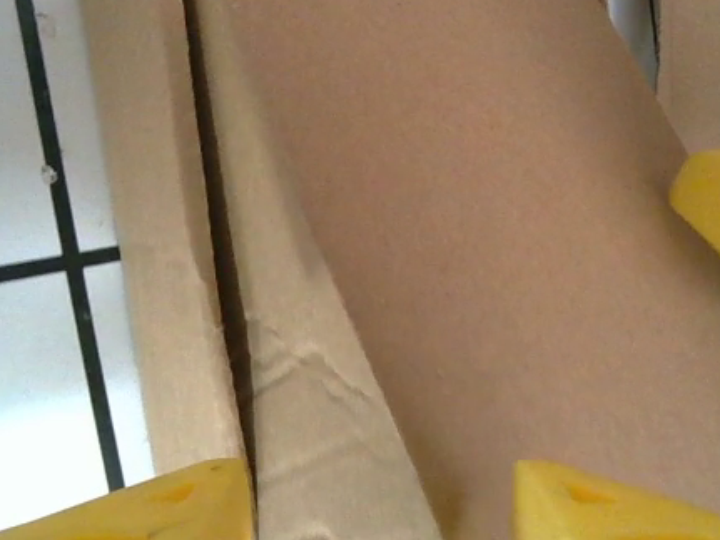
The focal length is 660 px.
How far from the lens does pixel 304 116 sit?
0.12m

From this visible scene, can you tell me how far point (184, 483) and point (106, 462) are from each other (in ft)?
0.30

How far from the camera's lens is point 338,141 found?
0.393ft

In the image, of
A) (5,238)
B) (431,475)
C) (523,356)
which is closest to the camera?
(431,475)

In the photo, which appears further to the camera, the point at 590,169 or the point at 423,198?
the point at 590,169

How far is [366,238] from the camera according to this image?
11.4 centimetres

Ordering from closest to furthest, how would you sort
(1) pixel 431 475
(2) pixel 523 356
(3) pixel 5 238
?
(1) pixel 431 475 → (2) pixel 523 356 → (3) pixel 5 238

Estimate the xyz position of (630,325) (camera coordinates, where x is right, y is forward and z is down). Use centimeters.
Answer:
(5.9, 14.4, 1.2)

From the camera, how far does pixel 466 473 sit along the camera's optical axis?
10.5 cm

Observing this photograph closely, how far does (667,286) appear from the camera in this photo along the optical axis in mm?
158

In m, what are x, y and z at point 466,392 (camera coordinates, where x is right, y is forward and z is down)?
(0.018, 0.112, 0.021)

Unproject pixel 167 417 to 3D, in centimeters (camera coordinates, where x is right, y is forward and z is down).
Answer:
(-4.5, 15.5, 3.4)

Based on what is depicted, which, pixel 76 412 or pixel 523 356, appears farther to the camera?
pixel 76 412

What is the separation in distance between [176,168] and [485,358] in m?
0.07

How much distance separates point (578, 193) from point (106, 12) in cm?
11.5

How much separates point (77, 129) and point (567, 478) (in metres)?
0.14

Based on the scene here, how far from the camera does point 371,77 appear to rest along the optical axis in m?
0.13

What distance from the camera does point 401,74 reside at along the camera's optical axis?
13.7 cm

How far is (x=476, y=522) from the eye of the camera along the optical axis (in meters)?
0.10

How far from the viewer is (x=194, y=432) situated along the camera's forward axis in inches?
5.62

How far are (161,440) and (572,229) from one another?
0.358 feet

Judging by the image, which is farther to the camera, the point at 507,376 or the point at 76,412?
the point at 76,412

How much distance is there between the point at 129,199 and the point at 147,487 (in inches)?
3.44
